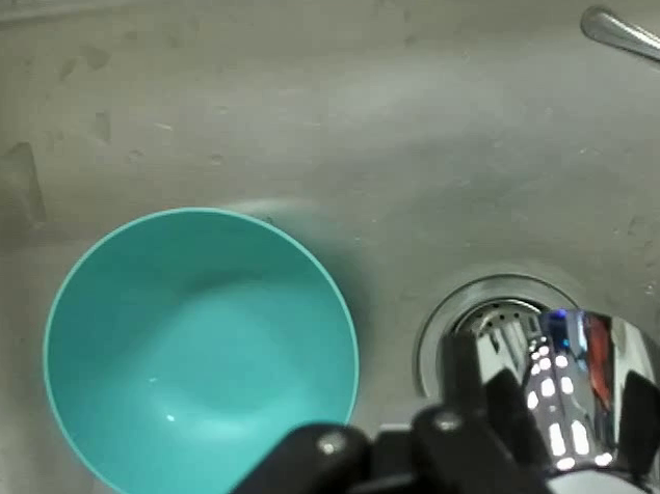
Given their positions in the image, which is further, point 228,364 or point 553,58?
point 228,364

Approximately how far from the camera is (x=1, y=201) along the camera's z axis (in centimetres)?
49.6

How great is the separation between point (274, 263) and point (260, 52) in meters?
0.126

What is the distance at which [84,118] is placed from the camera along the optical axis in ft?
1.597

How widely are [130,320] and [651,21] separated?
1.155 ft

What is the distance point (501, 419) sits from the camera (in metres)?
0.156

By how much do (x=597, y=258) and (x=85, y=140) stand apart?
0.318 m

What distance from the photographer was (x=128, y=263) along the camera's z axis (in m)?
0.443

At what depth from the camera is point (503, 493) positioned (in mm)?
95

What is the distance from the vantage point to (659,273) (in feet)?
1.464

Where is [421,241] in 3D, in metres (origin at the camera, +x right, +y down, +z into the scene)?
(0.057, -0.004, 0.469)

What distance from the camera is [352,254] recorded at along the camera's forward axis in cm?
47.6

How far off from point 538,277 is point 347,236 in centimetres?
12.1

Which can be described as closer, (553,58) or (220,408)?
(553,58)

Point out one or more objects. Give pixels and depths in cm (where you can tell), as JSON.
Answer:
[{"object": "teal bowl", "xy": [201, 365], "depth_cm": 48.1}, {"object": "spout", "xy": [573, 390]}, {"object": "drain", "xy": [438, 327]}]

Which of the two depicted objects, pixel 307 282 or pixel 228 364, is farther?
pixel 228 364

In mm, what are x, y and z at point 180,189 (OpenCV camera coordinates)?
(-89, -34, 485)

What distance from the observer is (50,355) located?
43.1 centimetres
